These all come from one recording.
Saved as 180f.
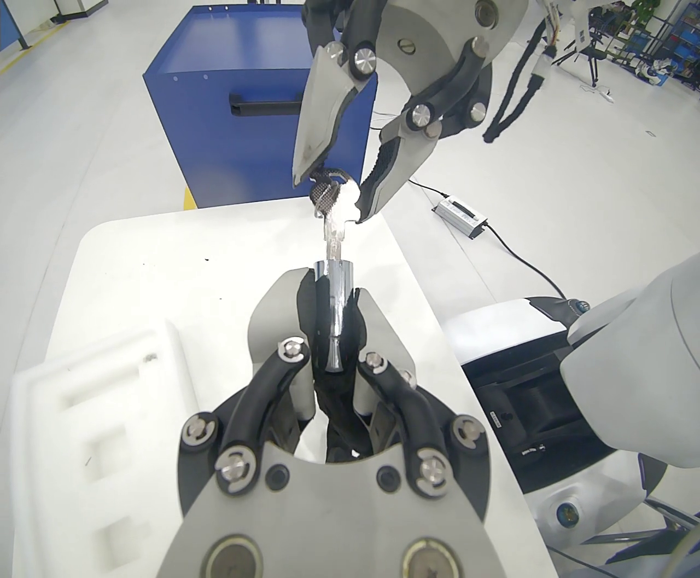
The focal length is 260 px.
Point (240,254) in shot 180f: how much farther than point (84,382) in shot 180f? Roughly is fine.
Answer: 17 cm
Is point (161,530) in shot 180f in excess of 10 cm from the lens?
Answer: Yes
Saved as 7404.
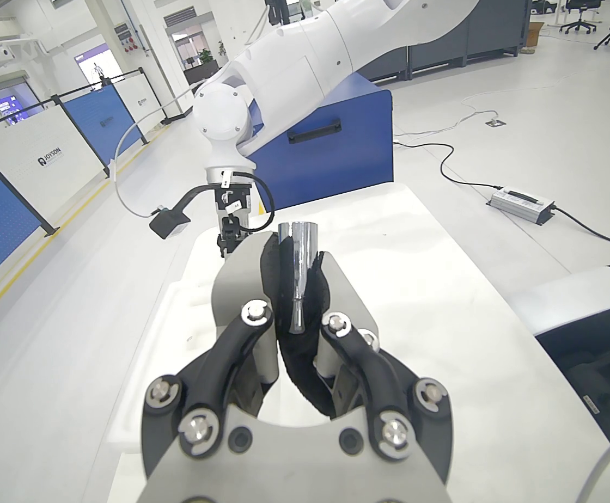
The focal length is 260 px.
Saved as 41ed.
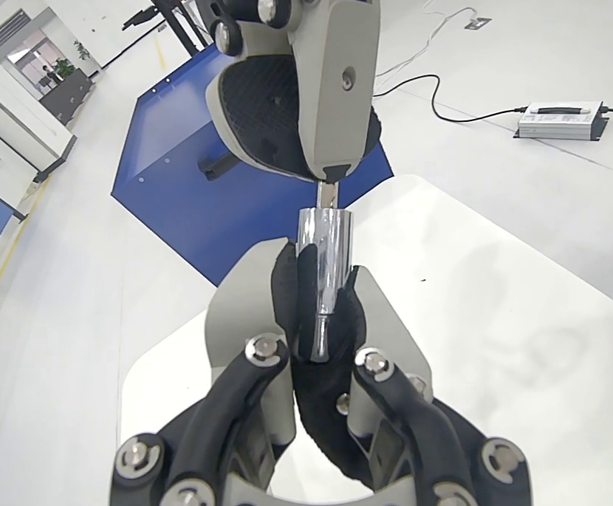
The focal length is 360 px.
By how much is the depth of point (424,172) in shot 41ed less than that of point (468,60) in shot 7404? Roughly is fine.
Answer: 218 cm
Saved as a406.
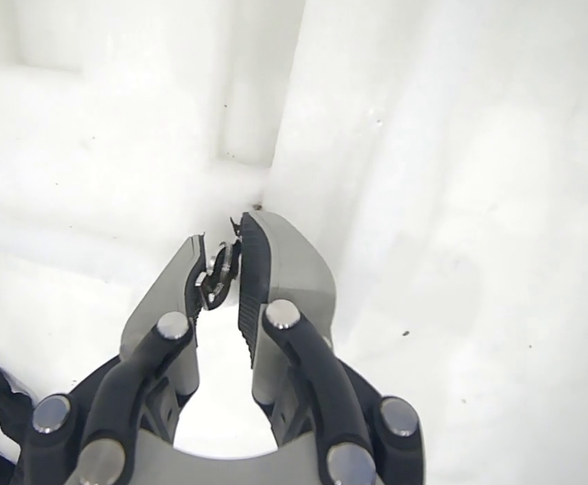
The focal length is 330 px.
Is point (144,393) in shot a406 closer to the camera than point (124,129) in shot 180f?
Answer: Yes
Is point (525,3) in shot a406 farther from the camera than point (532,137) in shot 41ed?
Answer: No
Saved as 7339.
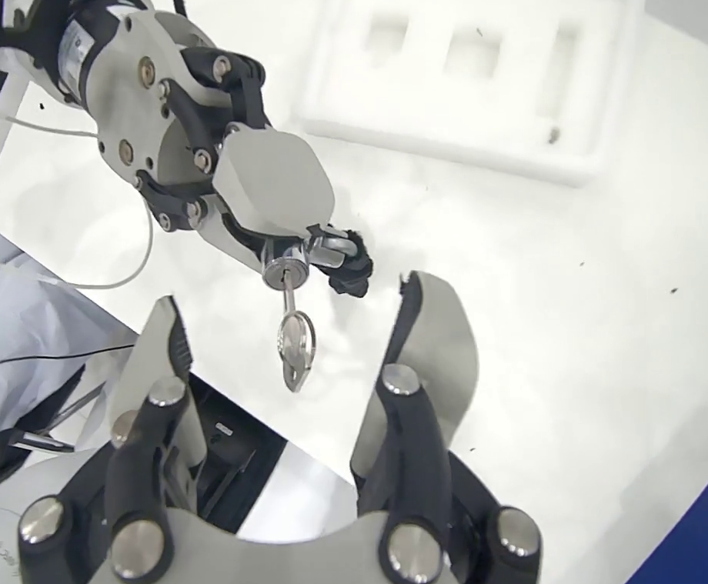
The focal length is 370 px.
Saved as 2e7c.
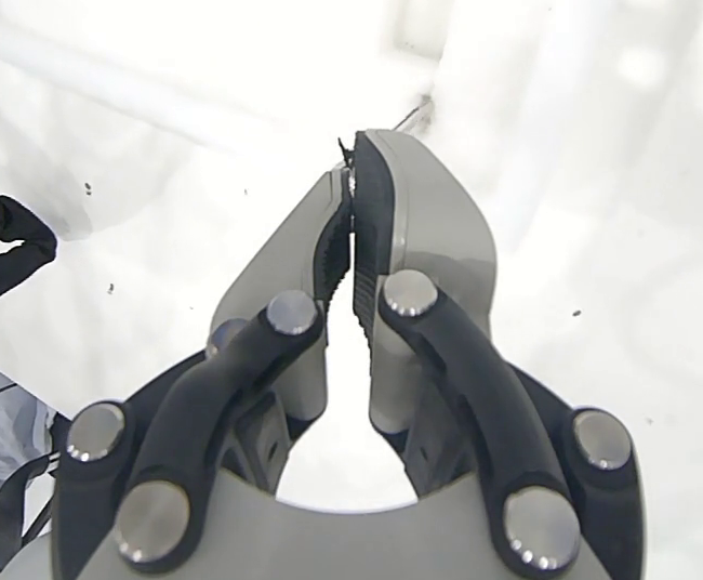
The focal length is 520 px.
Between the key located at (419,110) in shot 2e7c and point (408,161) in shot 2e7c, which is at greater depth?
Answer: The key located at (419,110) in shot 2e7c
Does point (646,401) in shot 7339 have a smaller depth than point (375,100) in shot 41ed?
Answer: Yes
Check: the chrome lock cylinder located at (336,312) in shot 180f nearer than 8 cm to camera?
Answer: No
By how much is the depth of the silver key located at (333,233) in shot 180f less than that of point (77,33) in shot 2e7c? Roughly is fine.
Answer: 10 cm
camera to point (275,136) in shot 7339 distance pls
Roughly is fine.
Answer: 15 cm
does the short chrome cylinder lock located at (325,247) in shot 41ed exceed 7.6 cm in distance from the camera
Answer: Yes
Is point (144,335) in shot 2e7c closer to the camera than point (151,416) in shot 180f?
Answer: No
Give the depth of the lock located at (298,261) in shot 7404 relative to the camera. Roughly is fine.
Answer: 12 cm
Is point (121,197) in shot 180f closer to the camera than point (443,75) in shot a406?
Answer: No
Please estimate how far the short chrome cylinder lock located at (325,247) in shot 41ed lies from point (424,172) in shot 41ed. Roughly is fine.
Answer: 152 cm
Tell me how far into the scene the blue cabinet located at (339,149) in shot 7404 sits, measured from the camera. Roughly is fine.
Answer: 72 cm
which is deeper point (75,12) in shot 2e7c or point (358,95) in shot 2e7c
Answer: Point (75,12) in shot 2e7c
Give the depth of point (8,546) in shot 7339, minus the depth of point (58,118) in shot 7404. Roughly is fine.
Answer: -278 cm
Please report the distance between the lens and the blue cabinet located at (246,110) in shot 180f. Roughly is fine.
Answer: 45 cm
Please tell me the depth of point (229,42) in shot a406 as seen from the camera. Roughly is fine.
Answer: 13 cm
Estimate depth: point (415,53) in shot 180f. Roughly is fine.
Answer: 11 cm
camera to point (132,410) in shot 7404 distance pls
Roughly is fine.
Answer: 34 cm
